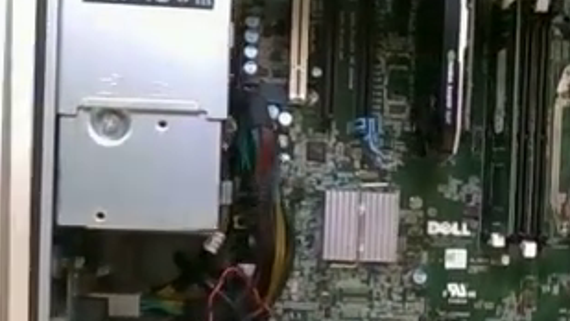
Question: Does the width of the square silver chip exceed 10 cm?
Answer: no

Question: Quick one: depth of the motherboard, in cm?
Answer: roughly 43.4 cm

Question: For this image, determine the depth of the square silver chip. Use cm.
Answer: roughly 42.8 cm

